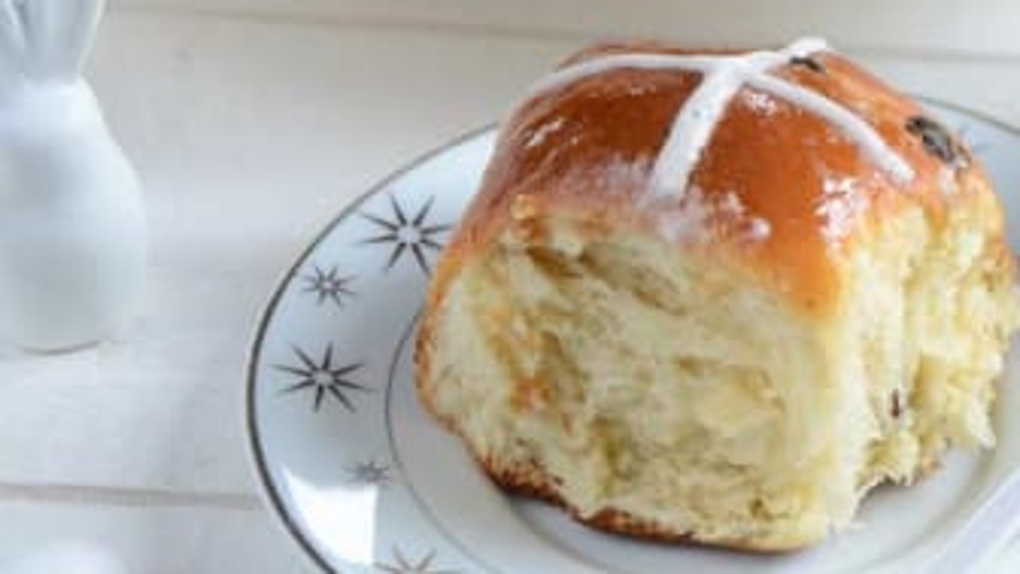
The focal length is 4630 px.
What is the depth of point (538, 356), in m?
0.72
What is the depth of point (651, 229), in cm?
70.5
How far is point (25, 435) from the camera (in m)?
0.76
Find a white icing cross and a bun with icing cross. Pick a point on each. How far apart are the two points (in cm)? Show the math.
White icing cross: at (720, 98), depth ≈ 72.4 cm
Bun with icing cross: at (720, 296), depth ≈ 70.6 cm
Offset in the image plane ≈ 3.0 cm
Depth offset = 72.4 − 70.6 = 1.8 cm
Straight-line distance = √(offset in the image plane² + depth offset²) = √(3.0² + 1.8²) = 3.5 cm
